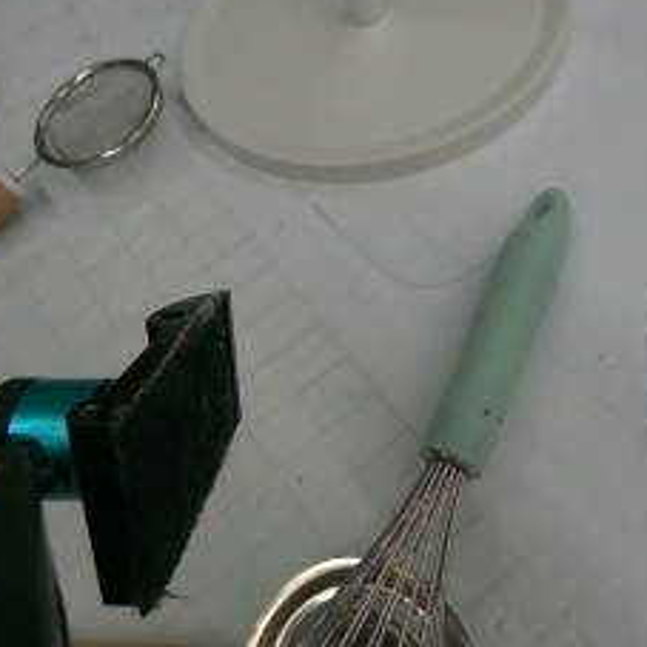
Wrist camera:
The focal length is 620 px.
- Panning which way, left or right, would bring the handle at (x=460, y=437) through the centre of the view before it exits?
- right
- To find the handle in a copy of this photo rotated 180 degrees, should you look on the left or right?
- left
